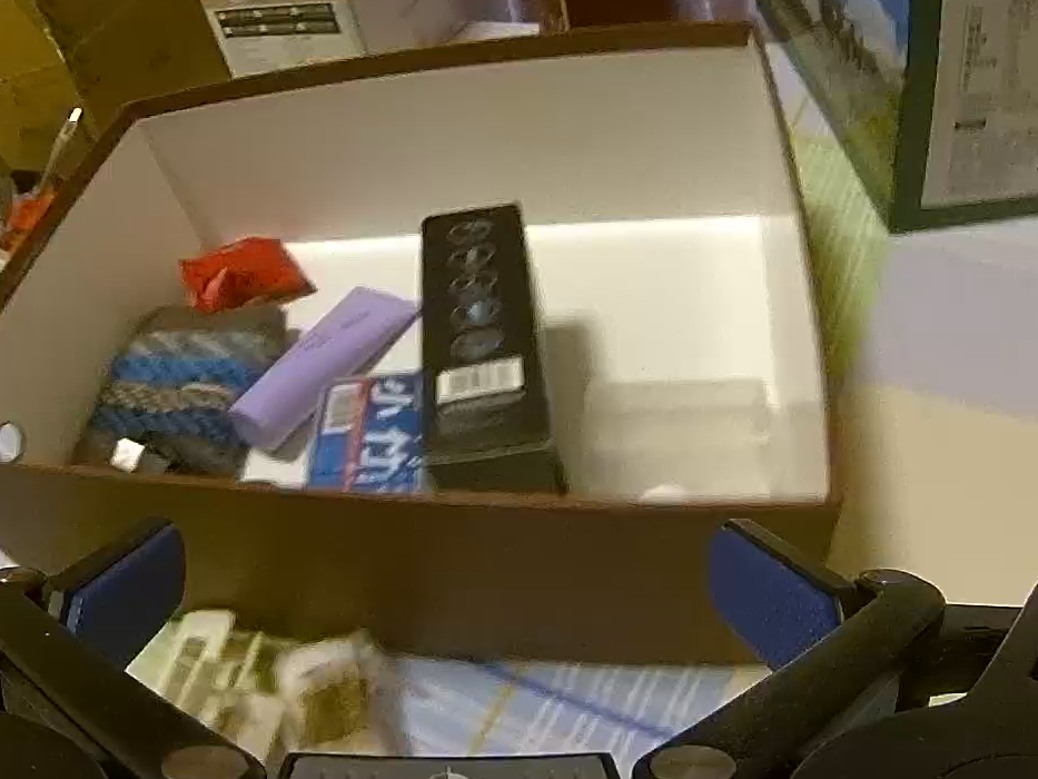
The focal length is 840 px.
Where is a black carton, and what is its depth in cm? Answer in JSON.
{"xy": [490, 439], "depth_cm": 27.0}
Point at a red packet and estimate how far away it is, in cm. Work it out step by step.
Location: (255, 267)
Edge pixels: (183, 282), (295, 264)
Size in pixels = sqrt((295 - 183)^2 + (282 - 264)^2) = 113 px
Physical size: about 6.5 cm
Depth = focal length * physical size / size in pixels = 840 * 6.5 / 113 = 48.3 cm
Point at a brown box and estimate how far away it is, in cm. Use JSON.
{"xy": [669, 247], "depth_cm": 42.3}
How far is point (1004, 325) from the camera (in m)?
0.334
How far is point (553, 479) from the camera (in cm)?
27.6
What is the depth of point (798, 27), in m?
0.479
